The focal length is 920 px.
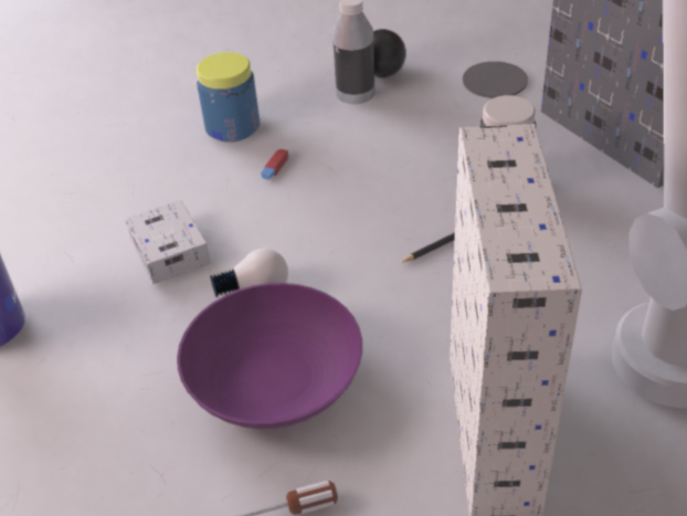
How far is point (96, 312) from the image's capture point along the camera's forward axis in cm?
98.1

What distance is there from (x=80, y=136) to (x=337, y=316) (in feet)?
1.703

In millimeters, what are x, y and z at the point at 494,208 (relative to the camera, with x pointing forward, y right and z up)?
(647, 106, 35)

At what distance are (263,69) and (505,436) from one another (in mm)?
794

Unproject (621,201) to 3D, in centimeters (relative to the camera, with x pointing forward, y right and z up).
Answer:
(107.0, 32.3, 6.5)

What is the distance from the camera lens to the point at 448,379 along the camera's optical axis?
889 mm

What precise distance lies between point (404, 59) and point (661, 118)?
37.9cm

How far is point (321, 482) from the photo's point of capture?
0.795m

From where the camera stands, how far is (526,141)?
70.2cm

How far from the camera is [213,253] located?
1.040 m

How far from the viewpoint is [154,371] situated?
915 mm

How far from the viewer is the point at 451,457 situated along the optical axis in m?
0.823

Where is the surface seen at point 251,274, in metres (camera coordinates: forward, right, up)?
(0.954, -0.096, -0.017)

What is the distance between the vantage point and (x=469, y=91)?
1255mm

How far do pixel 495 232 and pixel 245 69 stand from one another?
60.6 centimetres

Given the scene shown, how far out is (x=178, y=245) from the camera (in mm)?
1005
